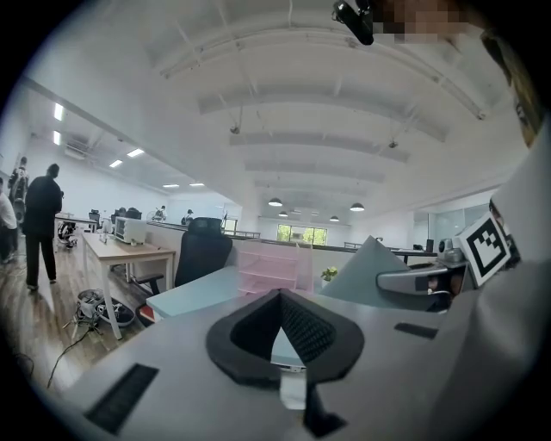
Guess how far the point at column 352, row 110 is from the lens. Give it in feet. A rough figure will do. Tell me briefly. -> Depth: 6 ft.
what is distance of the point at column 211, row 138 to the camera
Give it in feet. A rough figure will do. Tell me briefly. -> Close to 9 ft.
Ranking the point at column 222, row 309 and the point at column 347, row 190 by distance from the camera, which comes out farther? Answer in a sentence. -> The point at column 347, row 190 is further away.
